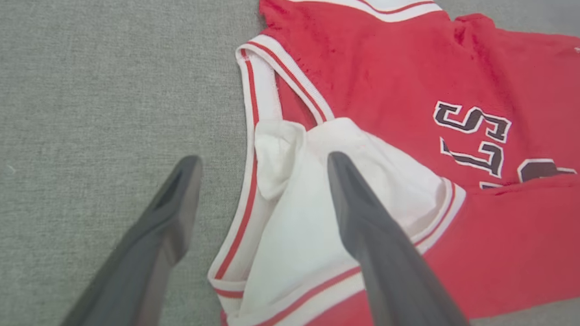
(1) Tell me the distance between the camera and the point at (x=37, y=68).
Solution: ~186 millimetres
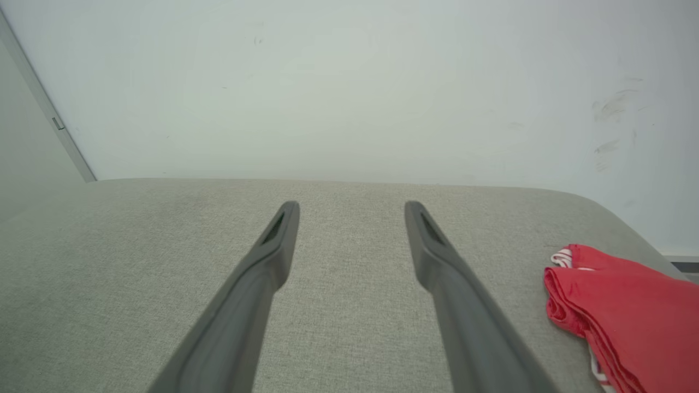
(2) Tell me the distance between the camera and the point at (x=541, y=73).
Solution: ~514 millimetres
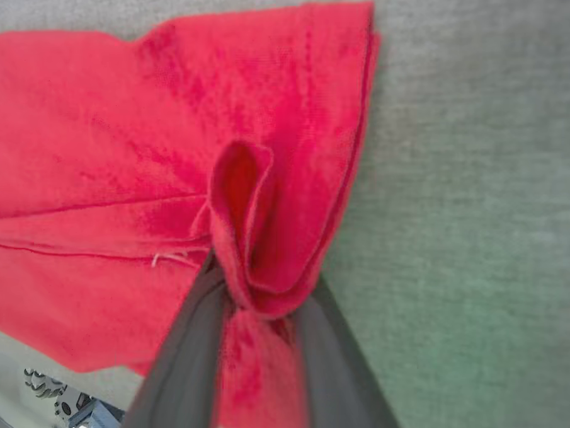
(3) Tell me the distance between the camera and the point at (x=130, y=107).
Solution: ~103 millimetres
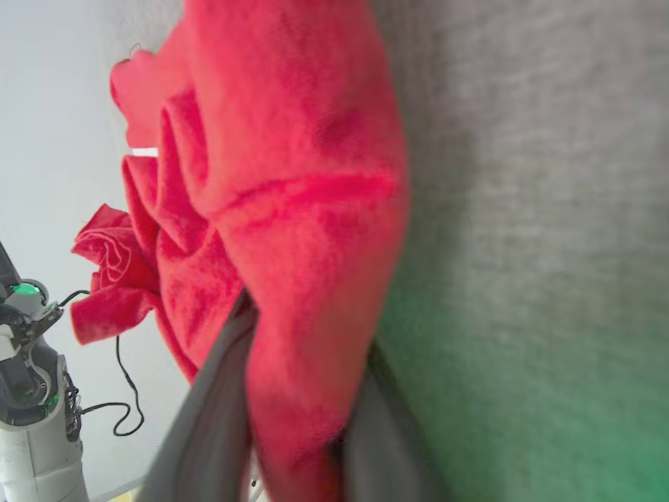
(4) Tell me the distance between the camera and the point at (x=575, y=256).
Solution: ~57 millimetres
